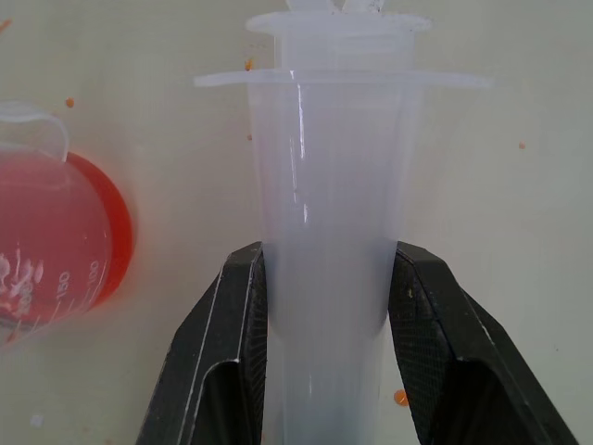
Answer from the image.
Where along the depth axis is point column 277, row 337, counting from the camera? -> Roughly 9.4 cm from the viewpoint.
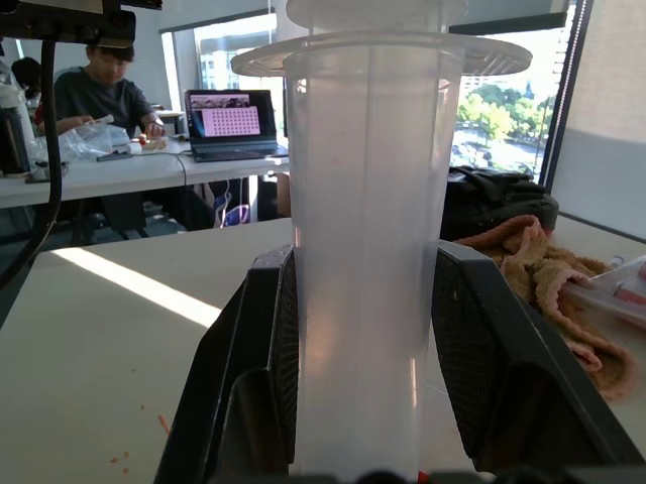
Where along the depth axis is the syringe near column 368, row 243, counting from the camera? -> Roughly 8.3 cm from the viewpoint.
